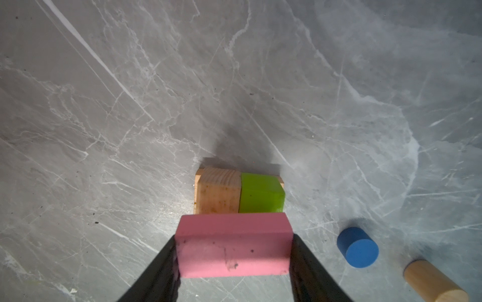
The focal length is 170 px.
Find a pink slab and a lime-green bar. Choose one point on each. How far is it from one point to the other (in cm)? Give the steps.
Pink slab: pixel (225, 244), depth ~ 8.6 cm
Lime-green bar: pixel (261, 189), depth ~ 11.5 cm
Gap in the image plane ~ 3.0 cm
Depth gap = 11.5 - 8.6 = 2.9 cm
Total distance = sqrt(gap in the image plane**2 + depth gap**2) = sqrt(3.0**2 + 2.9**2) = 4.2 cm
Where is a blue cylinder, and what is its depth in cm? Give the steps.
Position in the image: (357, 247)
Opposite edges: (345, 259), (368, 236)
Size in the image = sqrt((368 - 345)**2 + (259 - 236)**2) = 33 px
Real size ~ 2.8 cm
Distance = focal length * real size / size in the image = 170 * 2.8 / 33 = 14.4 cm
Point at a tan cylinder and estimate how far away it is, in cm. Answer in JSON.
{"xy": [427, 280], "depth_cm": 15.8}
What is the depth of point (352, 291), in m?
0.18
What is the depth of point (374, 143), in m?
0.15
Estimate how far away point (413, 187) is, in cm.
15.7
